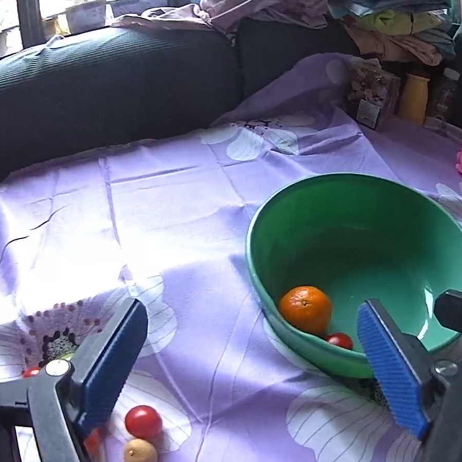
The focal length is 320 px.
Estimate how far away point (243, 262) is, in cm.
30.1
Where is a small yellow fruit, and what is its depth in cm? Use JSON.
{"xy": [140, 456], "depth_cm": 16.2}
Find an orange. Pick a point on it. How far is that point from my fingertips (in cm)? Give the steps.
Where the fingertips would meet: pixel (255, 302), depth ~ 13.1 cm
Orange: pixel (305, 308), depth ~ 24.2 cm
Forward = object depth - fingertip depth = 24.2 - 13.1 = 11.1 cm
Right of the fingertips ~ 3.9 cm
Down from the fingertips ~ 3.6 cm
Distance = sqrt(forward**2 + right**2 + down**2) = sqrt(11.1**2 + 3.9**2 + 3.6**2) = 12.3 cm
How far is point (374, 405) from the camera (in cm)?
18.3
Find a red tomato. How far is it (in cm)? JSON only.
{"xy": [142, 420], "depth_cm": 18.4}
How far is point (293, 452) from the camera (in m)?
0.171
